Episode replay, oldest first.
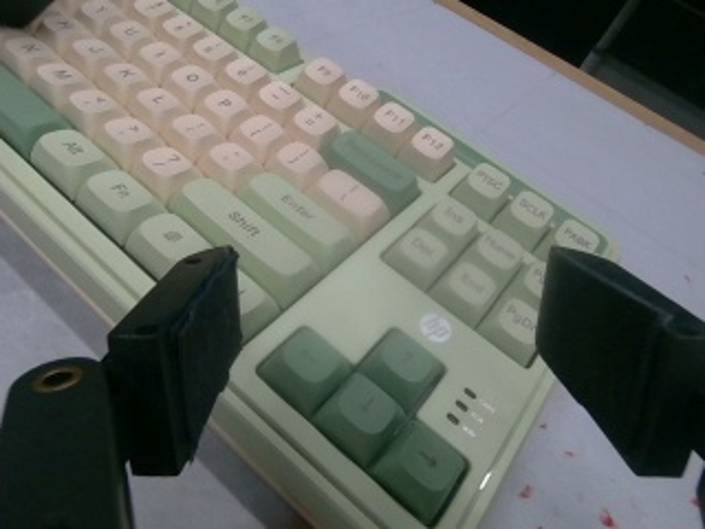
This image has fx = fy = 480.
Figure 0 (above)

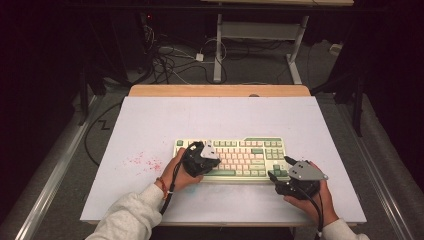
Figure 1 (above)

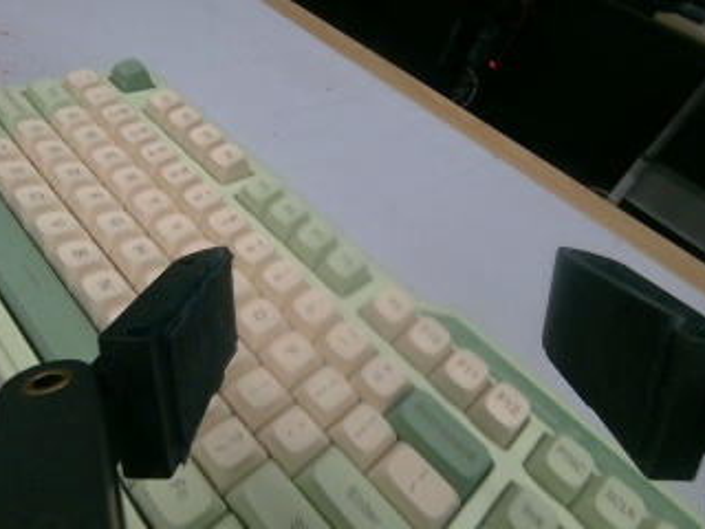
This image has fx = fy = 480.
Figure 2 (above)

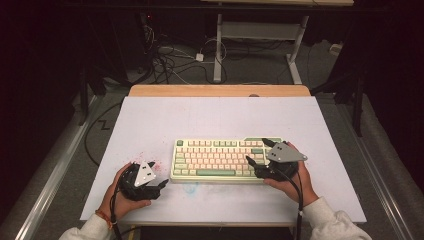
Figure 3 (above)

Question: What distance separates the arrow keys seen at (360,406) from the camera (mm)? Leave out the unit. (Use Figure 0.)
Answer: 118

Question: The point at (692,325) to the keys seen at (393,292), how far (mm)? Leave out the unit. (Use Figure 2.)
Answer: 135

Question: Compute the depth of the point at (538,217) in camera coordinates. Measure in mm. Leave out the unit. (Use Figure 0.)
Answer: 175

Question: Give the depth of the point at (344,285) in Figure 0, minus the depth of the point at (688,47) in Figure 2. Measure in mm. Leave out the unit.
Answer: -947

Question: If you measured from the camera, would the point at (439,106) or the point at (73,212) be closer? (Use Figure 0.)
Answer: point at (73,212)

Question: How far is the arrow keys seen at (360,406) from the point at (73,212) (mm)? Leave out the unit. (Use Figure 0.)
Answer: 101

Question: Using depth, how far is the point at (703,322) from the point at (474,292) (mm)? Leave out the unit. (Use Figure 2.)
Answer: 210

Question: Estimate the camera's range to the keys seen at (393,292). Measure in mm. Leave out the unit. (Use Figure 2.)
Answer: 199

